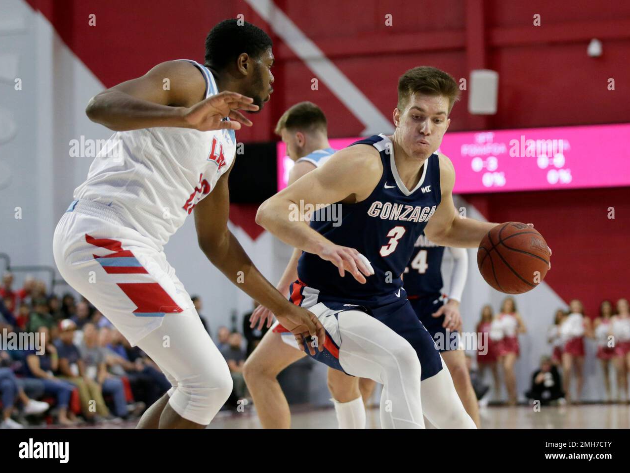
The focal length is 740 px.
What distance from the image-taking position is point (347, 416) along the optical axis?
156 inches

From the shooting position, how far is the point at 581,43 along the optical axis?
11217mm

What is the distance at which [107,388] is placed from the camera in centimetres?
806

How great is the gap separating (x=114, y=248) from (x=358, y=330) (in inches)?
39.6

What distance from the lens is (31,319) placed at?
29.0 feet

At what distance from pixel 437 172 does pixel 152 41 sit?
9.80 meters

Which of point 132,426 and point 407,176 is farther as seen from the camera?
point 132,426

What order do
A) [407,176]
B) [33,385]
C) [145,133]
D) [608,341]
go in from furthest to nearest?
1. [608,341]
2. [33,385]
3. [407,176]
4. [145,133]

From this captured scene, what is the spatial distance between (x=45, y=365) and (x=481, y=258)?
630cm

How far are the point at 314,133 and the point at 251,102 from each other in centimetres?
215

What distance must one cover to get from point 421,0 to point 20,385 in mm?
8177

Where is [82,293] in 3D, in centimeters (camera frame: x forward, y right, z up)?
(274, -86, -21)

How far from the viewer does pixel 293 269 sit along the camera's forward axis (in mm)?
3984

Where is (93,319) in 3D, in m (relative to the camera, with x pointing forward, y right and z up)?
(9.26, -2.77, -1.03)

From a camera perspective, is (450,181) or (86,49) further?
(86,49)

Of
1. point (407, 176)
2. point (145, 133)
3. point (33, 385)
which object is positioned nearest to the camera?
point (145, 133)

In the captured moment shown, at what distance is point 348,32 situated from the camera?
11.9m

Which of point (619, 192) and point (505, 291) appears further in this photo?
point (619, 192)

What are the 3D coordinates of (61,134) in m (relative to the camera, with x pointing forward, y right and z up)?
(12.13, -4.15, 1.67)

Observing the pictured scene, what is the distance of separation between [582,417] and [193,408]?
6732 mm

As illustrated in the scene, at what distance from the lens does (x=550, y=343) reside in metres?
10.8

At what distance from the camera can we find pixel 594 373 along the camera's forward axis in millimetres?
10717

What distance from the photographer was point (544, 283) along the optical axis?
440 inches
